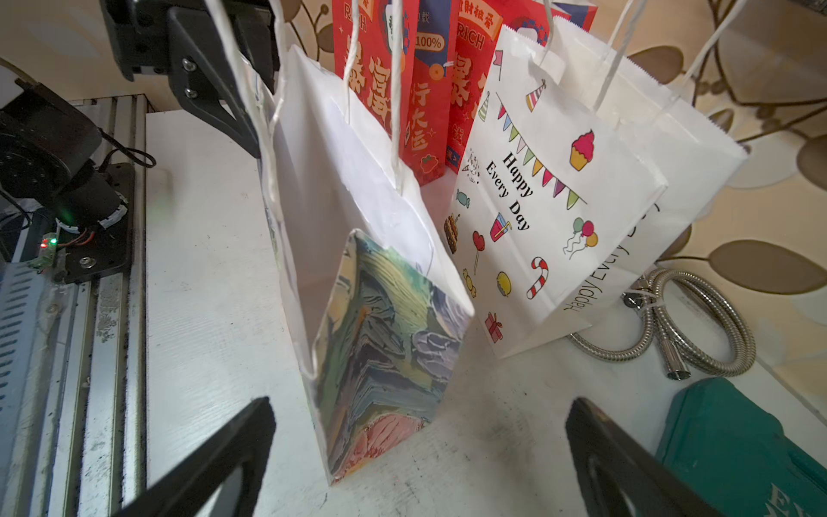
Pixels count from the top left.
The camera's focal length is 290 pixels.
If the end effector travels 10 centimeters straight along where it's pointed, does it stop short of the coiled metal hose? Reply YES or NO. YES
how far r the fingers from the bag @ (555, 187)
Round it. 19 centimeters
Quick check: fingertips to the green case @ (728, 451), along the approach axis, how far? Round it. 11 centimeters
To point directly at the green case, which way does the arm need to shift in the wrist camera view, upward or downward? down
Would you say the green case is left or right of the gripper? right
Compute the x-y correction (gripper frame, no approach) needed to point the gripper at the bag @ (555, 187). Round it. 10 centimeters right / 3 centimeters up
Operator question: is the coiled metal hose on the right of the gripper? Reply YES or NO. YES
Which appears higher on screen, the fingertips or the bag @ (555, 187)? the bag @ (555, 187)
